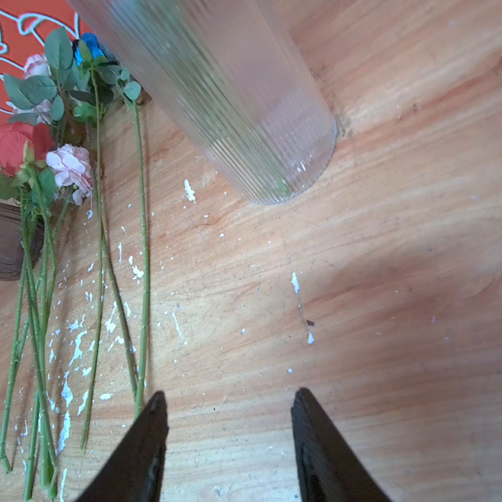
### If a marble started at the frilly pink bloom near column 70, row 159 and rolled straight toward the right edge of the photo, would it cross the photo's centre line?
Yes

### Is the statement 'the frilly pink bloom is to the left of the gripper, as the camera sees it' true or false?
True

